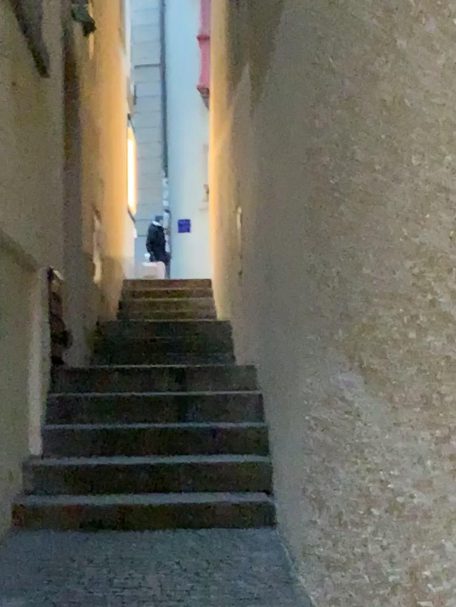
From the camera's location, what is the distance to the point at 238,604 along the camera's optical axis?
11.0 ft

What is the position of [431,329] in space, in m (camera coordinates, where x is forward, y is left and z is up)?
(1.71, -0.36, -0.05)

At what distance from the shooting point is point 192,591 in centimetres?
355

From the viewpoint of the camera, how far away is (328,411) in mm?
2819

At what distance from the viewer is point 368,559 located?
2234 millimetres

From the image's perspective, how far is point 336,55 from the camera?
267 cm

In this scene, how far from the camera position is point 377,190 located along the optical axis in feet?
7.12

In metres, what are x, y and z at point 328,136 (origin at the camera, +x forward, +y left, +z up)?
(2.85, -0.29, 0.49)

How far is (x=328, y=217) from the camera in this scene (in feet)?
9.38

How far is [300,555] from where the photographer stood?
3.66 metres

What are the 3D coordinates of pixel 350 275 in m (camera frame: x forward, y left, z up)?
(2.48, -0.32, 0.07)

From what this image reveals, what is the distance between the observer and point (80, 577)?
3807mm
